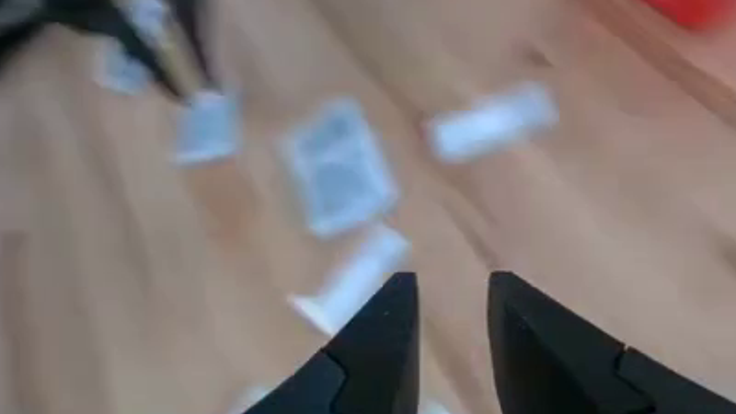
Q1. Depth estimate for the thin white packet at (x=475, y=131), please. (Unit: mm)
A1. I'd say 312 millimeters.

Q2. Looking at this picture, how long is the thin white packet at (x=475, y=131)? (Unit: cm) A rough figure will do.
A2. Around 6 centimeters long.

